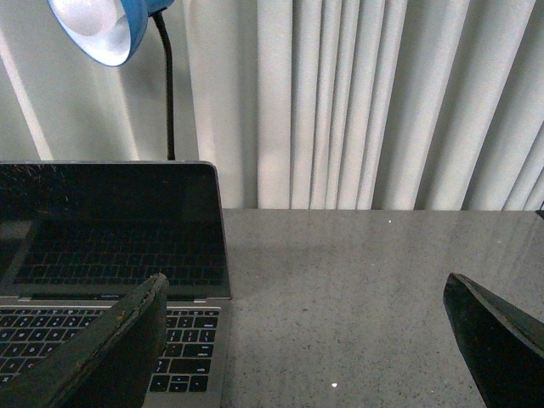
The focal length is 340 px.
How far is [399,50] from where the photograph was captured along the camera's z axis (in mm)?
502

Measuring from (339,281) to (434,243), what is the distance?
0.631 feet

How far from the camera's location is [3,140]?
1.921 feet

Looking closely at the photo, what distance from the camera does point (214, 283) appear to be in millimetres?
407

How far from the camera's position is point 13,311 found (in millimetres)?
412

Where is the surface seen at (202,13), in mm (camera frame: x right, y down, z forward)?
(-96, -268, 461)

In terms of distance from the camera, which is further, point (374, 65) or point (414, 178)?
point (414, 178)

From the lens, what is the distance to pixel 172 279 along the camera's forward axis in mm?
402

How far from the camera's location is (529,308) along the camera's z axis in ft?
1.39

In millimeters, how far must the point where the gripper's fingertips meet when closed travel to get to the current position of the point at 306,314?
337

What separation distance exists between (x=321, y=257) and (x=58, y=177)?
355mm

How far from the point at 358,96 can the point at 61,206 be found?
41.7cm

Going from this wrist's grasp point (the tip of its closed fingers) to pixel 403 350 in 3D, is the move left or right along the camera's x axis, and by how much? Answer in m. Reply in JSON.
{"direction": "right", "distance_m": 0.137}

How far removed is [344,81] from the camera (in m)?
0.49

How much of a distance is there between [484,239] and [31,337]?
2.149ft

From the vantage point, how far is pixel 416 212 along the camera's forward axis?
628 mm

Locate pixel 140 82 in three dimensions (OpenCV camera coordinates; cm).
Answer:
(-20.3, -19.3, 51.8)

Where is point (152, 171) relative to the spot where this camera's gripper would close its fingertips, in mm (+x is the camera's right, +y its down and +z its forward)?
(-115, -55, 200)

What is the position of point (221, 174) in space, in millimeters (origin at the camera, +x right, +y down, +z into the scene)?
(-90, -59, 601)

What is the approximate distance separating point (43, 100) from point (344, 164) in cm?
49.7

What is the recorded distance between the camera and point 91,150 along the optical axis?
0.61 m

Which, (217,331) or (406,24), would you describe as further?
(406,24)

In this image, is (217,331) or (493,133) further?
(493,133)

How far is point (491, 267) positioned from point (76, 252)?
1.826 ft

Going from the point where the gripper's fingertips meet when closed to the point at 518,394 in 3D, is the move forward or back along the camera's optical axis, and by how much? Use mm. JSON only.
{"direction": "back", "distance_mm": 27}

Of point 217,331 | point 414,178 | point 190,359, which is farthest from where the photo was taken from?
point 414,178

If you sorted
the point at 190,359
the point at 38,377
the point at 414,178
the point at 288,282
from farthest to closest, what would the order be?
the point at 414,178
the point at 288,282
the point at 190,359
the point at 38,377
